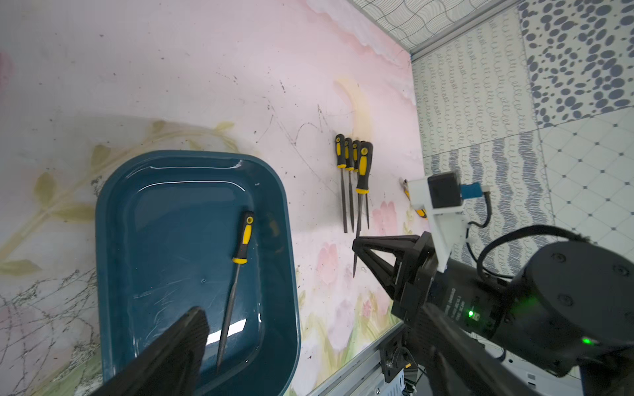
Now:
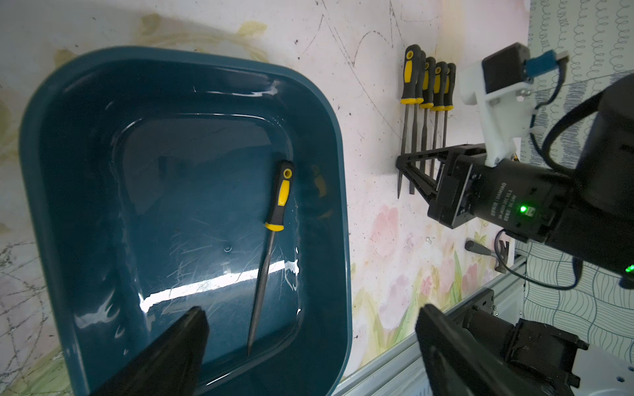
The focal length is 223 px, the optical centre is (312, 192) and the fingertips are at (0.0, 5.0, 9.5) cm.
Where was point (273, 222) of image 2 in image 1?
[238, 256]
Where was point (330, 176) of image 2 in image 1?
[280, 222]
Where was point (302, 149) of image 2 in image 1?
[260, 203]
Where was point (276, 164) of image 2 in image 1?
[241, 214]
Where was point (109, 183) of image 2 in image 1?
[121, 232]
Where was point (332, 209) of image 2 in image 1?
[283, 246]
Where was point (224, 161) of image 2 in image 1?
[202, 213]
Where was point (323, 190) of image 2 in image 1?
[276, 231]
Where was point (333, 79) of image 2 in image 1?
[281, 154]
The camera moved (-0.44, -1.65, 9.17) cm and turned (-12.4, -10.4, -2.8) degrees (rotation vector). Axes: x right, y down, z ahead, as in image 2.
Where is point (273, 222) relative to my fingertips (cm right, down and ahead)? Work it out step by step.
Match in image 1: (238, 256)
Lens distortion: small, but non-square pixels can throw off triangulation
Depth ≈ 20.3 cm
Right of the camera ≈ -3.6 cm
Down from the camera ≈ 2.5 cm
Offset = (right, down, depth) - fingertips = (-3.6, 2.5, 20.3) - (0.0, 5.0, 9.5) = (-3.6, -2.5, 10.8) cm
Would closing now pinch that exact spot? no
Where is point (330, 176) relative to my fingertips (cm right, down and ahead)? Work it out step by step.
Match in image 1: (280, 222)
Lens distortion: small
With the camera's turn undone = (280, 222) rotated by (12.4, 10.4, 2.8) degrees = (321, 173)
Parallax in x = 321 - 330 = -9 px, too small to triangulate
Depth ≈ 18.1 cm
Right of the camera = (x - centre x) · depth / focal length = (330 - 312) · 18.1 / 223 = 1.5 cm
Down from the camera = (y - centre y) · depth / focal length = (176 - 192) · 18.1 / 223 = -1.3 cm
Offset = (right, down, depth) - fingertips = (1.5, -1.3, 18.1) - (0.0, 5.0, 9.5) = (1.5, -6.3, 8.6) cm
Would closing now pinch that exact spot? no
